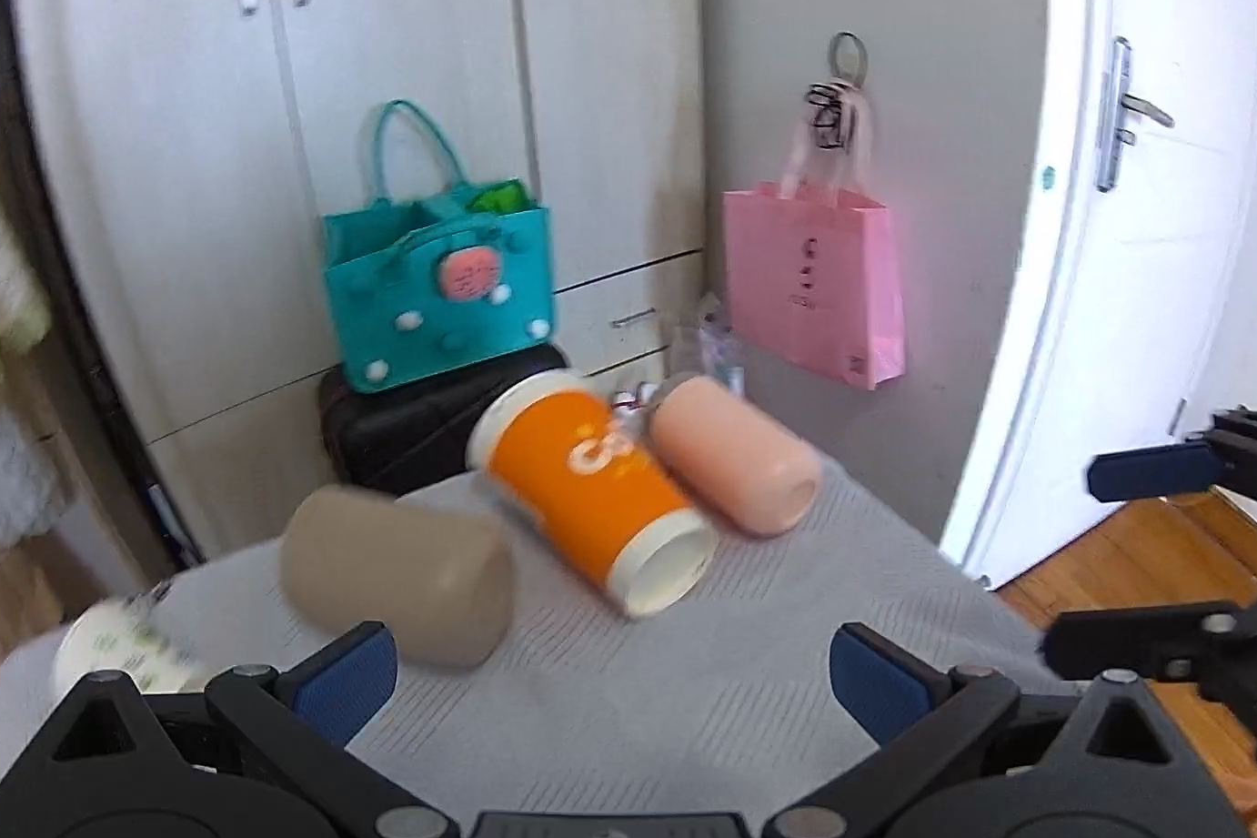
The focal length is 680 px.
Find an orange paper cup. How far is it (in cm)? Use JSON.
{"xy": [554, 448], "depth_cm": 36.4}
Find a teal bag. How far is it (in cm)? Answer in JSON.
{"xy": [438, 284], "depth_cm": 79.4}
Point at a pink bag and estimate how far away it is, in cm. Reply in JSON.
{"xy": [812, 255], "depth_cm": 92.6}
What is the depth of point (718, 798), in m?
0.27
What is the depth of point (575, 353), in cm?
122.7
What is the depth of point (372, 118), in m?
0.82
